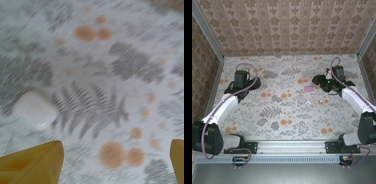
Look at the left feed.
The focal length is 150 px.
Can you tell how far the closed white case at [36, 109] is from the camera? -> 215 millimeters
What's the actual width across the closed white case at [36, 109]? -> 41 millimeters
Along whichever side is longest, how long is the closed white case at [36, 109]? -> 58 millimeters
